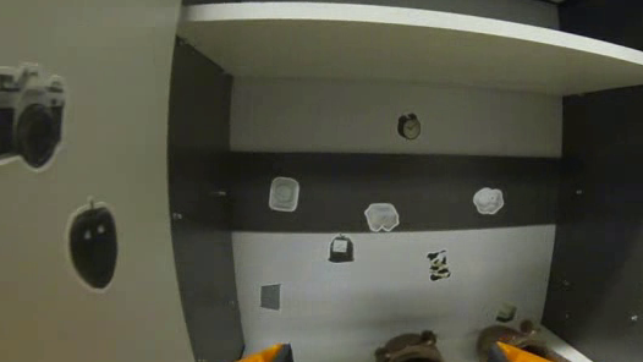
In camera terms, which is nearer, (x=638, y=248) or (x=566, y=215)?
(x=638, y=248)

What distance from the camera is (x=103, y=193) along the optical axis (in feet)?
0.654

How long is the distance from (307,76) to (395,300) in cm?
36.7

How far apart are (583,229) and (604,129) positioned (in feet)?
0.541

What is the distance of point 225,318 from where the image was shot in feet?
1.458

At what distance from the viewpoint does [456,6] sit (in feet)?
1.583

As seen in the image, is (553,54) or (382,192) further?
(382,192)

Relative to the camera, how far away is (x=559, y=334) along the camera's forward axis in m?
0.488

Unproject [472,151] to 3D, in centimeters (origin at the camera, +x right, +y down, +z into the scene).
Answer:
(20.3, -4.7, 49.9)

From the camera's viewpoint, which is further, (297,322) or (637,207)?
(297,322)

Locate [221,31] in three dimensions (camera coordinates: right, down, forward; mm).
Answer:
(-86, -136, 293)

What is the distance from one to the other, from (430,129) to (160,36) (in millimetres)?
363

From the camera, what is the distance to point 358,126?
1.636 feet

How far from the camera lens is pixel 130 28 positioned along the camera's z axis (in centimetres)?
20.6

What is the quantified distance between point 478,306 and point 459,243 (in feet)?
0.405

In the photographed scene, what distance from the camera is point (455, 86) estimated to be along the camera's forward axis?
49.0 centimetres

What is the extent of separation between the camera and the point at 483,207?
50.7 cm

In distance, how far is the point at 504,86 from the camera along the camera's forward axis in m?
0.461

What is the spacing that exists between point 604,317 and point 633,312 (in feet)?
0.198

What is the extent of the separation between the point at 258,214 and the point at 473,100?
338 mm

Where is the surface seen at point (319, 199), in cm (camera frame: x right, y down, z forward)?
(-0.3, 2.8, 50.9)
